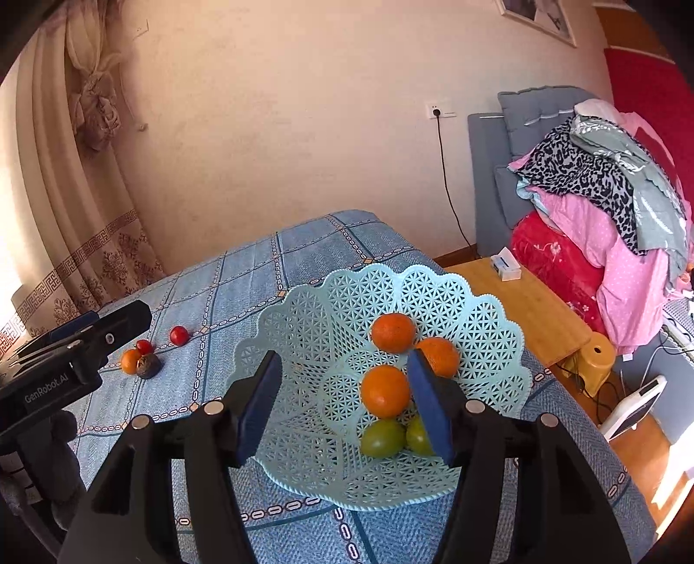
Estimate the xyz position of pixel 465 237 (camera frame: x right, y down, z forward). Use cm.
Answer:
(73.6, -30.1, 149.2)

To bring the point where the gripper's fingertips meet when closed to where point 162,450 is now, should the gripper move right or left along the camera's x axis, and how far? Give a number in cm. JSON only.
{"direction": "left", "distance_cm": 5.6}

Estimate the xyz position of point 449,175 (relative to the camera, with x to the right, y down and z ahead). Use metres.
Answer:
(0.564, -0.596, 1.273)

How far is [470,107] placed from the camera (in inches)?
42.66

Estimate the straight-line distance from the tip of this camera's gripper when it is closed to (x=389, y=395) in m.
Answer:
0.060

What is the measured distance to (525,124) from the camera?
36.68 inches

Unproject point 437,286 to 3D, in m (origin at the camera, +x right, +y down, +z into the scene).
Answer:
(0.086, 0.000, 0.240)

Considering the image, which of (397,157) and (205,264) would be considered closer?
(205,264)

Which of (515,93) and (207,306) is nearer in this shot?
(207,306)

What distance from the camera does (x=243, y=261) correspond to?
494 millimetres

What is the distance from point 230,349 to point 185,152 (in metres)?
1.051

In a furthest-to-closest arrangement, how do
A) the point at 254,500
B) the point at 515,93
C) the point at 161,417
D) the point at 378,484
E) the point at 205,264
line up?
the point at 515,93 → the point at 205,264 → the point at 161,417 → the point at 254,500 → the point at 378,484

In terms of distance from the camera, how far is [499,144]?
1101 millimetres

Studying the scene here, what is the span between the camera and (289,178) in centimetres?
110.3

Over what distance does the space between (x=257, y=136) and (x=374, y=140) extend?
529 millimetres

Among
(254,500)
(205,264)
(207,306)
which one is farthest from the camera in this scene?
(205,264)

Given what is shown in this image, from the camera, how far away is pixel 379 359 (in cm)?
23.3

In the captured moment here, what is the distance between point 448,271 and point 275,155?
2.924ft

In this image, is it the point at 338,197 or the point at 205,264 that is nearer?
the point at 205,264

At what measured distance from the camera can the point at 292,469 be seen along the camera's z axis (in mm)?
127

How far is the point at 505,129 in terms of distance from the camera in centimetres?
105.6

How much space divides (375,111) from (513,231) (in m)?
0.897

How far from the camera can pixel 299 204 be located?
3.848 ft

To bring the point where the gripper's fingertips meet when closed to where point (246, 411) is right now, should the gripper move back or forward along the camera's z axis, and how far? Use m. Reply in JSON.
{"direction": "back", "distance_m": 0.056}

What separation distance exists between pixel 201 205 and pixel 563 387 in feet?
4.274

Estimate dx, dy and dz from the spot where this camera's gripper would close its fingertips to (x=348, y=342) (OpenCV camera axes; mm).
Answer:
(2, 17, 125)

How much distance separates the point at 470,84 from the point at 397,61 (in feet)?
1.469
